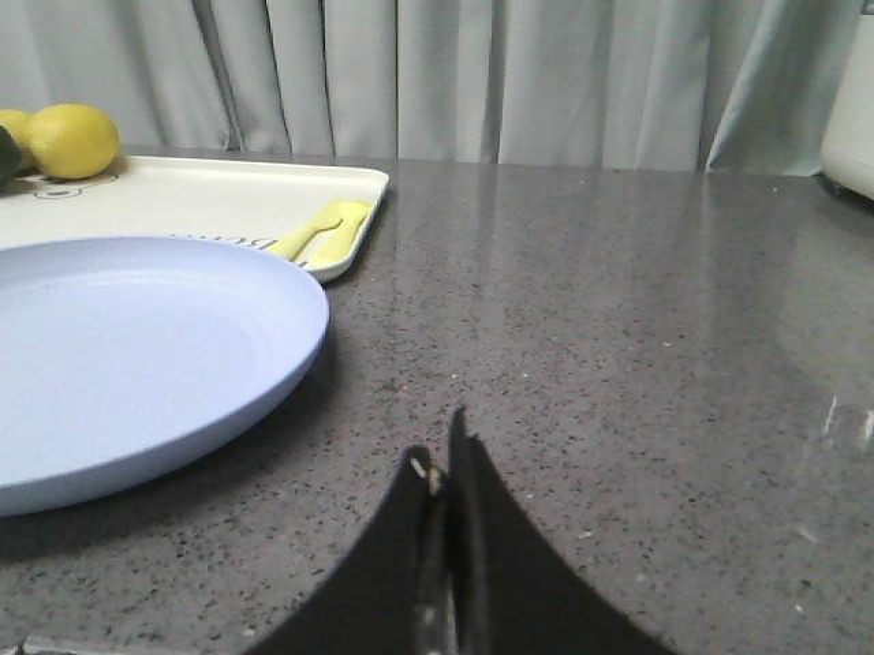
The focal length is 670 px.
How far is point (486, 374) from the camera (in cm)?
32.5
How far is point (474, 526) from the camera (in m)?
0.085
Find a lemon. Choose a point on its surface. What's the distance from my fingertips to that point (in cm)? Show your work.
Where the fingertips would meet: pixel (450, 496), depth: about 11.7 cm
Lemon: pixel (74, 142), depth: about 57.5 cm
Ahead = object depth - fingertip depth = 57.5 - 11.7 = 45.8 cm
Right of the fingertips: about -30.7 cm
Down from the fingertips: about -17.5 cm
Distance = sqrt(ahead^2 + right^2 + down^2) = sqrt(45.8^2 + (-30.7)^2 + (-17.5)^2) = 57.8 cm
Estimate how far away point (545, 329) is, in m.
0.372
